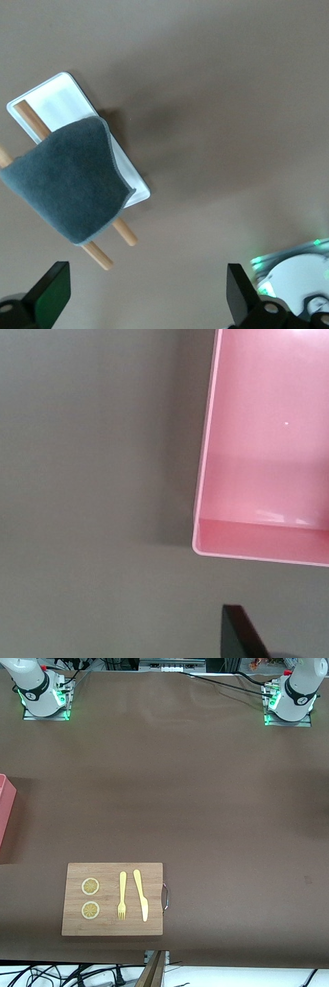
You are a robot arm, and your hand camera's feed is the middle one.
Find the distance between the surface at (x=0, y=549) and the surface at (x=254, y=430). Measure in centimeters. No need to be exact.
43 centimeters
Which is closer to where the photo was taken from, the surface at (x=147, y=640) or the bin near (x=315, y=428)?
the bin near (x=315, y=428)
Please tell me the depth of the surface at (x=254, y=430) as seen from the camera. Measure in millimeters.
578 millimeters
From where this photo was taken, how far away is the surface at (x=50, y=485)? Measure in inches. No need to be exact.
23 inches
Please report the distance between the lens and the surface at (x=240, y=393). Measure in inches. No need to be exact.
22 inches
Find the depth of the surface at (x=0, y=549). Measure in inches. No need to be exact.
25 inches
